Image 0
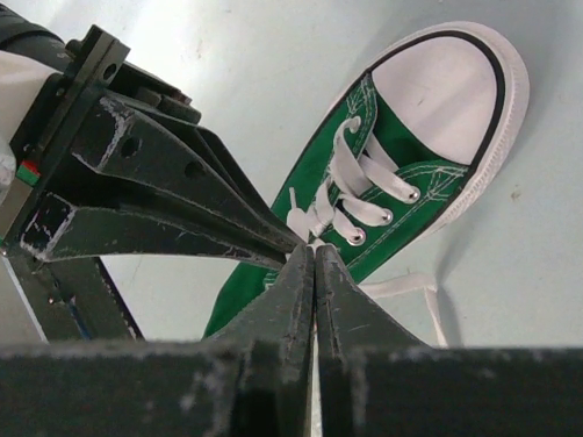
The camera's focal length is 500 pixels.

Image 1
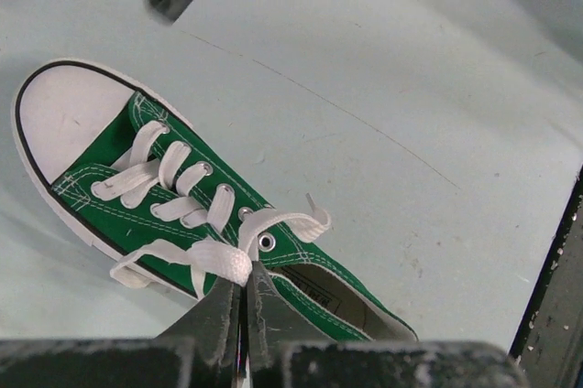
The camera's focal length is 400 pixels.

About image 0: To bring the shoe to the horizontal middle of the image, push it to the left.
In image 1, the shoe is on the left.
